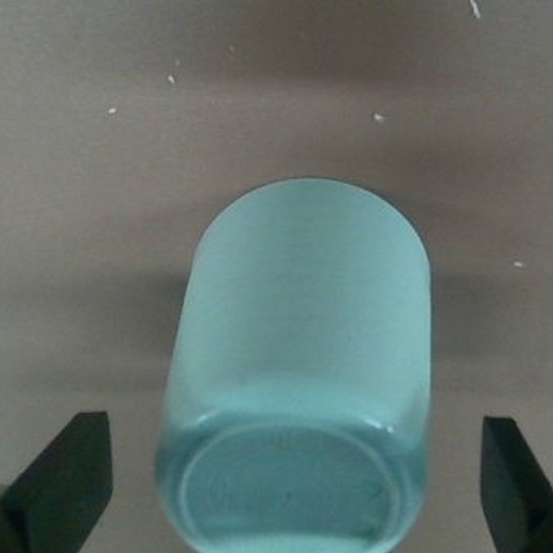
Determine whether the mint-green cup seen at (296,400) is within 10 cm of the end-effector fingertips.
Yep.
